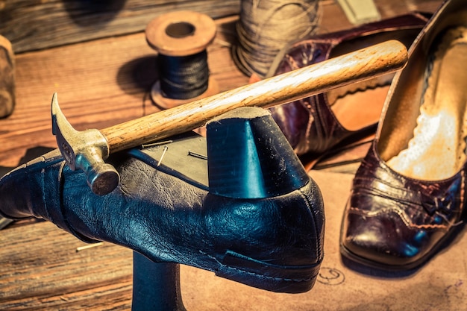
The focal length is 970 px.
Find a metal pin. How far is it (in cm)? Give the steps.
Location: (157, 143)
Endpoints: (141, 146), (173, 141)
Size in pixels = √((173 − 141)² + (146 − 141)²) = 32 px
Real size ≈ 2.2 cm
Depth = focal length × real size / size in pixels = 970 × 2.2 / 32 = 66.7 cm
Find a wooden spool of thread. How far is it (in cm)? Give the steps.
Location: (181, 57)
Endpoints: (181, 104), (182, 11)
Size in pixels = √((182 − 181)² + (104 − 11)²) = 93 px
Real size ≈ 8.8 cm
Depth = focal length × real size / size in pixels = 970 × 8.8 / 93 = 91.8 cm
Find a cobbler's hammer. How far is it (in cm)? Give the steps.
Location: (215, 106)
Endpoints: (63, 156), (406, 52)
Size in pixels = √((406 − 63)² + (156 − 52)²) = 358 px
Real size ≈ 24.4 cm
Depth = focal length × real size / size in pixels = 970 × 24.4 / 358 = 66.1 cm
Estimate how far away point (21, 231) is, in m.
0.840
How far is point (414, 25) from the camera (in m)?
0.920
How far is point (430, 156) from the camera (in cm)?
88.5
